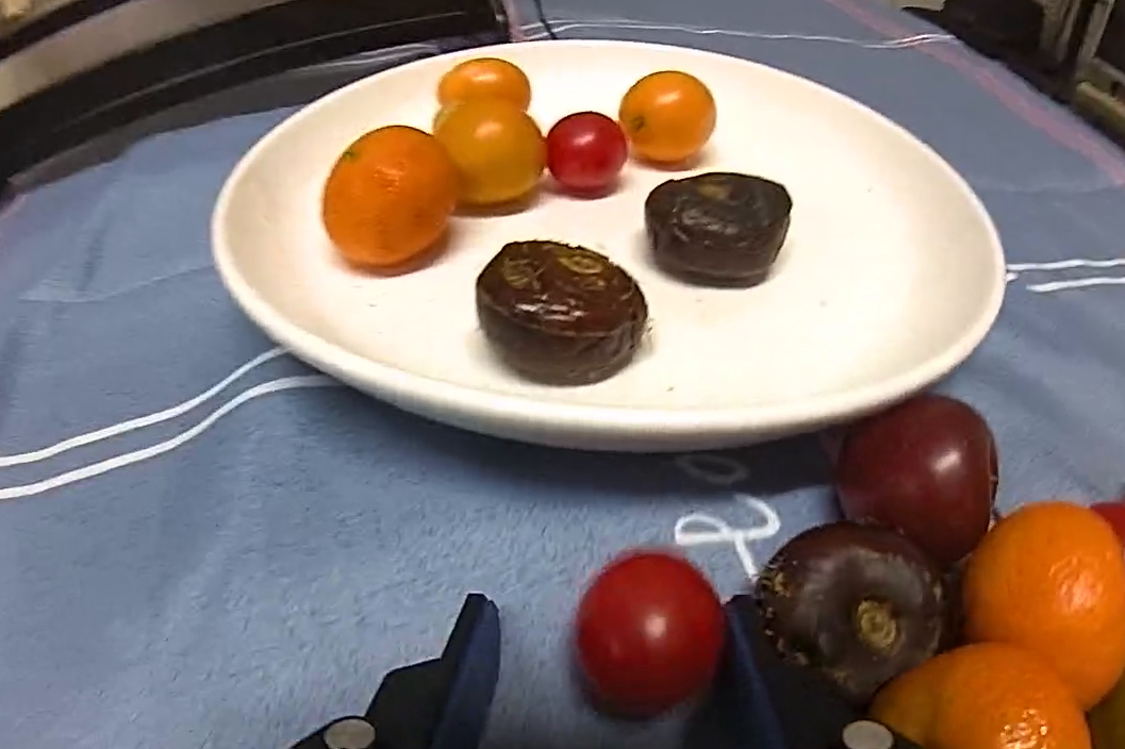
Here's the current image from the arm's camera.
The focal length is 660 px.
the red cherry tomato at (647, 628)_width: 2.6cm.
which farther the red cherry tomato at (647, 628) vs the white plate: The white plate.
